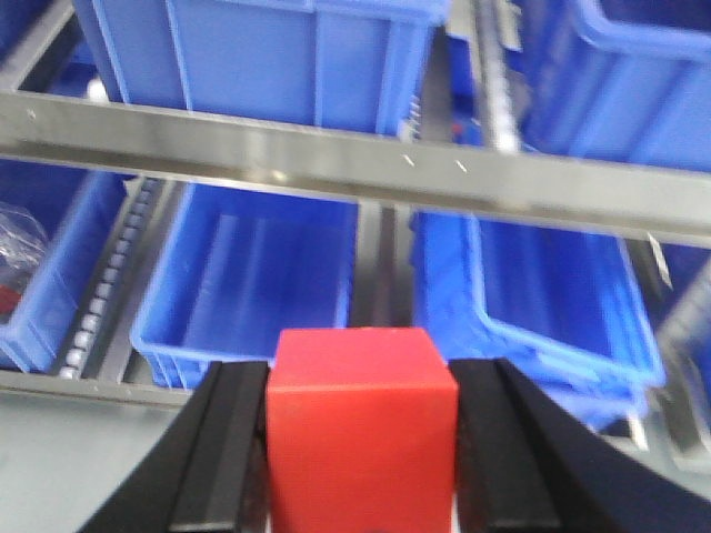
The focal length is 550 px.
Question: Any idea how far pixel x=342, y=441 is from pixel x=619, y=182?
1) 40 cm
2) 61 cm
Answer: 2)

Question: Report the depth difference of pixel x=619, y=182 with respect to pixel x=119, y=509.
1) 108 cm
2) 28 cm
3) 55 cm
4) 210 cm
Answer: 3)

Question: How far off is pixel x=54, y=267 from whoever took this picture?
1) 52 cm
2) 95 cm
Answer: 2)

